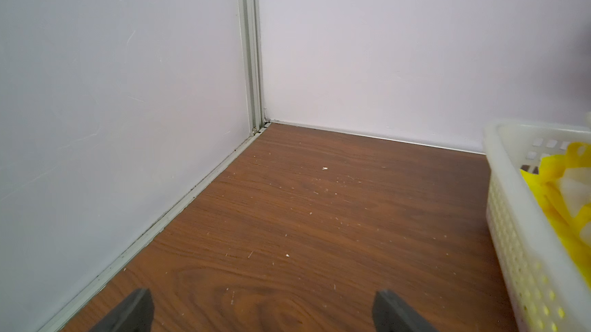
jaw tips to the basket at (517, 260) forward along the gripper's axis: 7 centimeters.
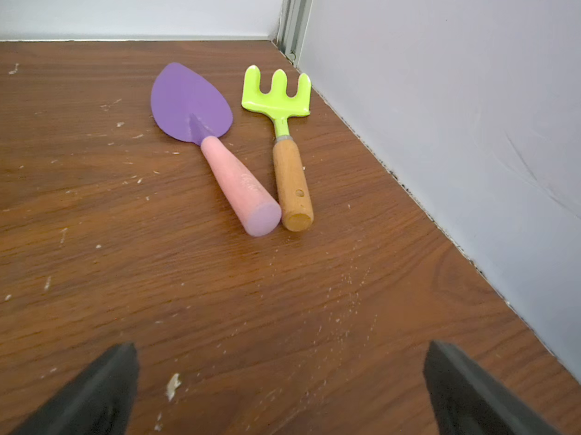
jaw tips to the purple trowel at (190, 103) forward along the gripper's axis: 26 centimeters.
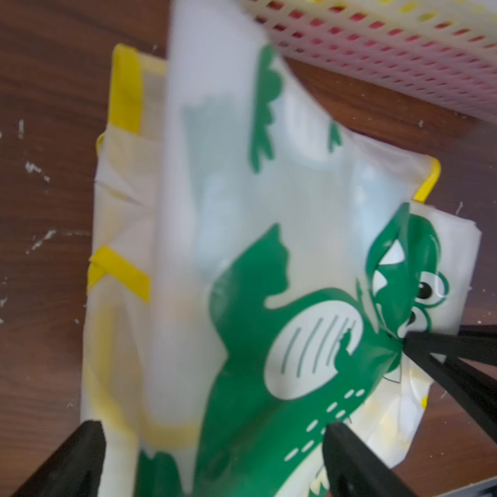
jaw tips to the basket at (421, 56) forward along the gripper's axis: 12 centimeters.
